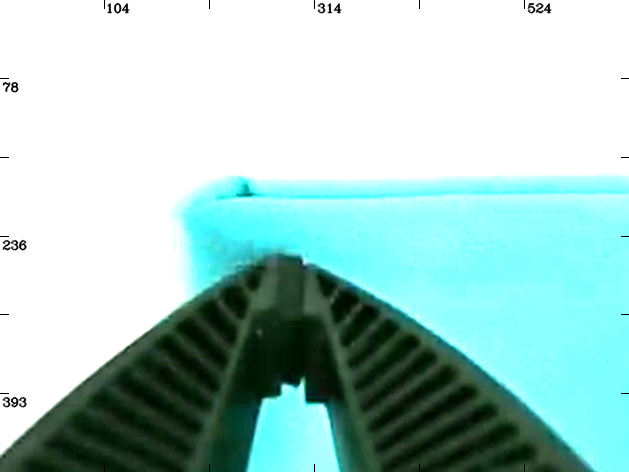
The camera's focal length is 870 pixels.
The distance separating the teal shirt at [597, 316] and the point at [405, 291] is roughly 35 millimeters.
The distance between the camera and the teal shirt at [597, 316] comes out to 157 millimeters.
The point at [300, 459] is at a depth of 162 millimeters.
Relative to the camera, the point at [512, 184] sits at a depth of 152 millimeters.
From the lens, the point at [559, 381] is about 162 millimeters away.
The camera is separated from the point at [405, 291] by 153 millimeters.
